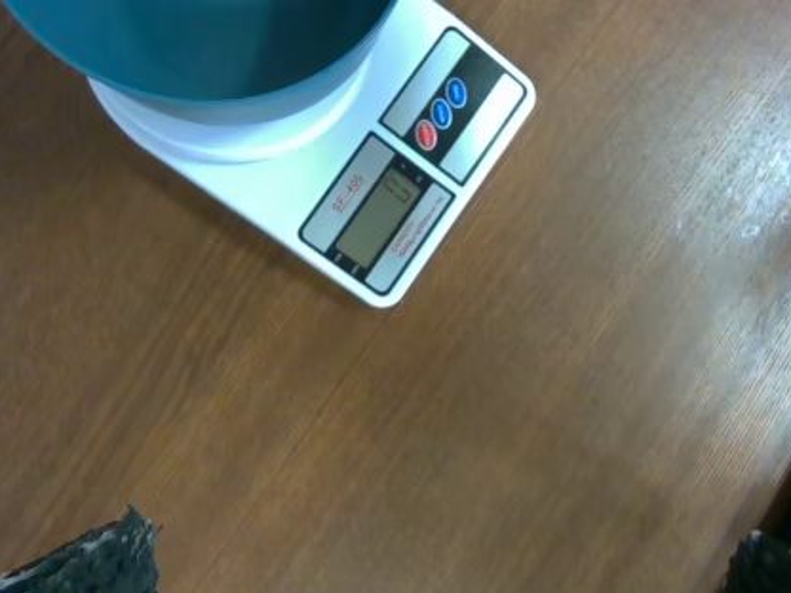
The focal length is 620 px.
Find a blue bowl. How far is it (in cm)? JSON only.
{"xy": [191, 54], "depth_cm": 29.2}
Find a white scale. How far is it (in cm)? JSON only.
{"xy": [350, 177], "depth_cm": 31.8}
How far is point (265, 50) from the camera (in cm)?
29.8
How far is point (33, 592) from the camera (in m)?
0.07
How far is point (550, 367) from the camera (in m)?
0.35
